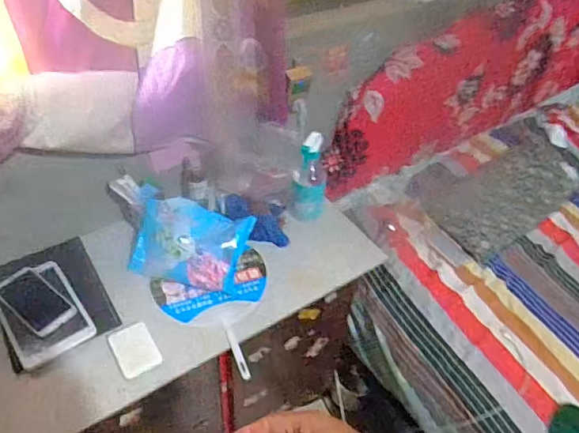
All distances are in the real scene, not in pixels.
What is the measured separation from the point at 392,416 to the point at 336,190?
0.645 metres

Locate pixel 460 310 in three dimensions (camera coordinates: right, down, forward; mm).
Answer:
(426, 235, 1199)

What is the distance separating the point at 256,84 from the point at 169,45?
0.735 feet

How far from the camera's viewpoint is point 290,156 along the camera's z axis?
1.062 metres

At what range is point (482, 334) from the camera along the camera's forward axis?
114.5 cm

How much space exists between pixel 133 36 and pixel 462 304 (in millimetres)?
954

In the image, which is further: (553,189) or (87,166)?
(553,189)

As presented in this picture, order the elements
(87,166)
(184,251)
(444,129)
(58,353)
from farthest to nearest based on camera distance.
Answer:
(444,129) → (87,166) → (184,251) → (58,353)

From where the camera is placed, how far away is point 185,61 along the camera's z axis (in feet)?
3.073

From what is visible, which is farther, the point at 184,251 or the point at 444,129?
the point at 444,129

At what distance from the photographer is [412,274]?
1.232m

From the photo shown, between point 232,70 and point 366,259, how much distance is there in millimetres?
481

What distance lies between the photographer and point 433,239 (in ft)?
4.301

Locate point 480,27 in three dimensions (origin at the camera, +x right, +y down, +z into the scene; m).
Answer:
(0.556, -0.552, 1.402)

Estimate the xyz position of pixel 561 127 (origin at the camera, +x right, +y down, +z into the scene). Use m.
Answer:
(0.991, -0.325, 1.756)

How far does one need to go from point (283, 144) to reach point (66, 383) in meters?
0.621

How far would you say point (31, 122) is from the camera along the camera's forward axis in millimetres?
803

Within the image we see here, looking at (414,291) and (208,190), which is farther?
(414,291)

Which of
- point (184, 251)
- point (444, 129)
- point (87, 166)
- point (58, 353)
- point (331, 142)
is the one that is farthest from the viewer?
point (444, 129)

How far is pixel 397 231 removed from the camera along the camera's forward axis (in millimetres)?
1312

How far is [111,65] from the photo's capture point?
82.4cm

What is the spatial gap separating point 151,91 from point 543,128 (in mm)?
1468

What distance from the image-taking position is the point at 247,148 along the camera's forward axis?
3.358ft
